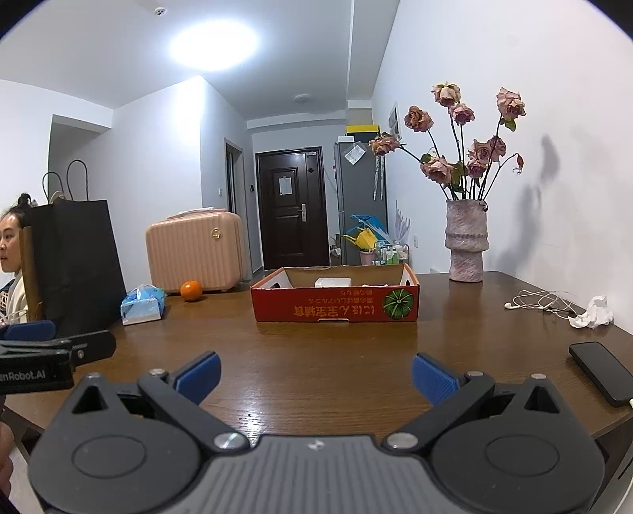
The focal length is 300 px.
The depth gap between the point at 448,404 and the farther point at 320,156 is 477.4 cm.
Looking at the point at 293,89 and the point at 537,115, the one further back is the point at 293,89.
The point at 313,265 and the point at 320,156 sit about 196.8 cm from each other.
